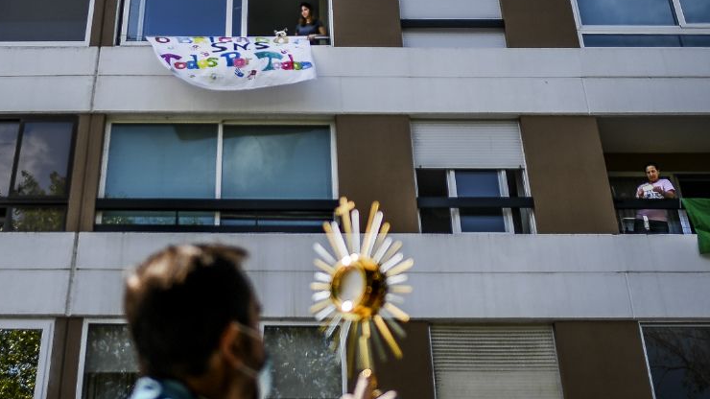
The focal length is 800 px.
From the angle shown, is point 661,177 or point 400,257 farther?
point 661,177

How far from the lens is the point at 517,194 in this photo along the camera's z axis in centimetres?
1224

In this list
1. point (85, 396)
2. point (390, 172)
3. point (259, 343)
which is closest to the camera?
point (259, 343)

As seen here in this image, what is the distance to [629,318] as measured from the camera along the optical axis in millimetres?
11180

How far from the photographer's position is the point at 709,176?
14382 millimetres

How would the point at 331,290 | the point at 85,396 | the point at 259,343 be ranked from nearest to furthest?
the point at 259,343, the point at 331,290, the point at 85,396

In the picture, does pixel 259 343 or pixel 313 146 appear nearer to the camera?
pixel 259 343

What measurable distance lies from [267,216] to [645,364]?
17.8 feet

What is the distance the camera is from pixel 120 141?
470 inches

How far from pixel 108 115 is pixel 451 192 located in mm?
5310

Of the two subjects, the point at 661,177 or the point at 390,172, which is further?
the point at 661,177

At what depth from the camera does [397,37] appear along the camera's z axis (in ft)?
42.9

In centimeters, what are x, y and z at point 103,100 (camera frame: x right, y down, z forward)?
(-385, -152, 1192)

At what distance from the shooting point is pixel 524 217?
39.5 feet

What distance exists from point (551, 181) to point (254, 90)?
461cm

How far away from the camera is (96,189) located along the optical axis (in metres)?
11.3

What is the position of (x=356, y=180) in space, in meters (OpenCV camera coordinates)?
(0.01, -0.27, 11.76)

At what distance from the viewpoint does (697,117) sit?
515 inches

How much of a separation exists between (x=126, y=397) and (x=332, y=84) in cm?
561

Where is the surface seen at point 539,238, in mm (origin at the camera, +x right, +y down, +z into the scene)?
(2549, 547, 11570)

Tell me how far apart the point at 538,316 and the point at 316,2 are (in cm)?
676

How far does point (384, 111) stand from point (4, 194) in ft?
19.0

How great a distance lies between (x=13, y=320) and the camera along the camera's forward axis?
33.7ft
